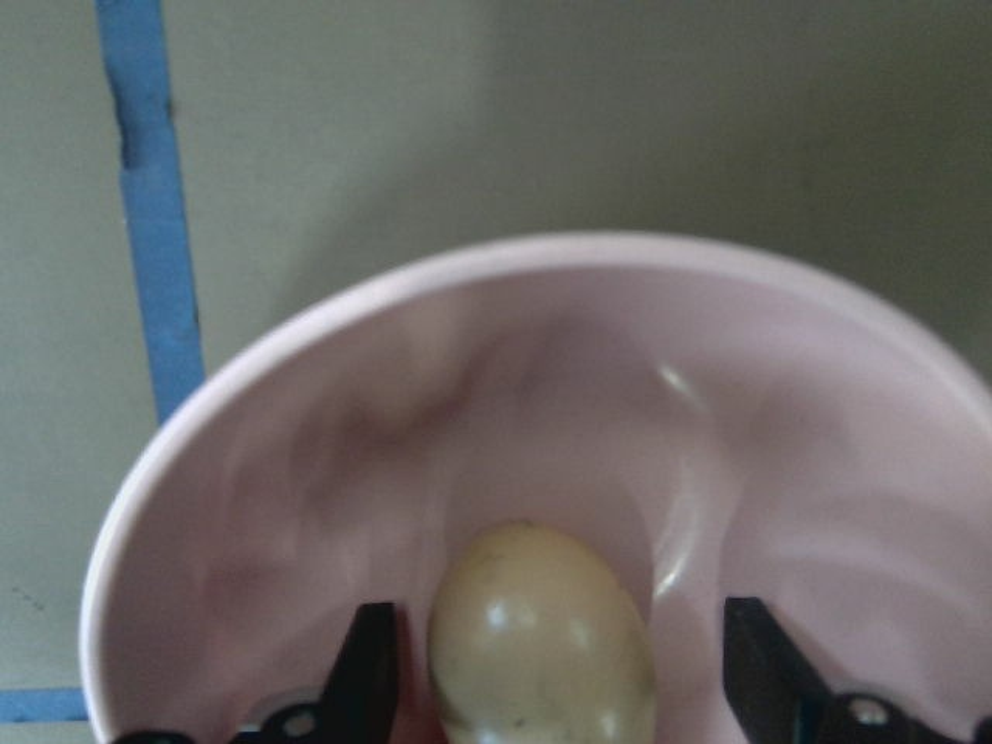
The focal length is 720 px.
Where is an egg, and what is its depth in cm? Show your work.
Pixel: (538, 647)
Edges: (428, 633), (647, 633)
Size in pixels = 647 - 428 = 219 px
Physical size: about 4.2 cm
Distance from the camera = focal length * physical size / size in pixels = 720 * 4.2 / 219 = 13.8 cm
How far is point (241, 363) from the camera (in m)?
0.129
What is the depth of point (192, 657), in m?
0.125
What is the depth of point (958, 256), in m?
0.141
